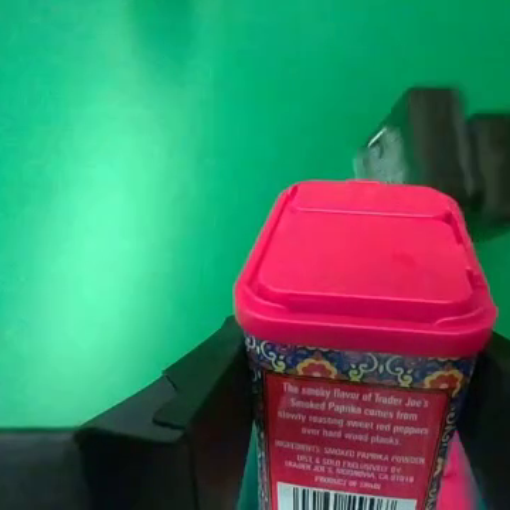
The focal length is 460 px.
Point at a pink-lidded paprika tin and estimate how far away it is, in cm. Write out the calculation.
Position in the image: (364, 305)
Endpoints: (247, 345), (483, 345)
Size in the image = 483 - 247 = 236 px
Actual size: about 4.0 cm
Distance from the camera = focal length * actual size / size in the image = 460 * 4.0 / 236 = 7.8 cm
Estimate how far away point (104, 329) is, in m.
0.254
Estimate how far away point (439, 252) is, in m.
0.090
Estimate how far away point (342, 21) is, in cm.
31.6
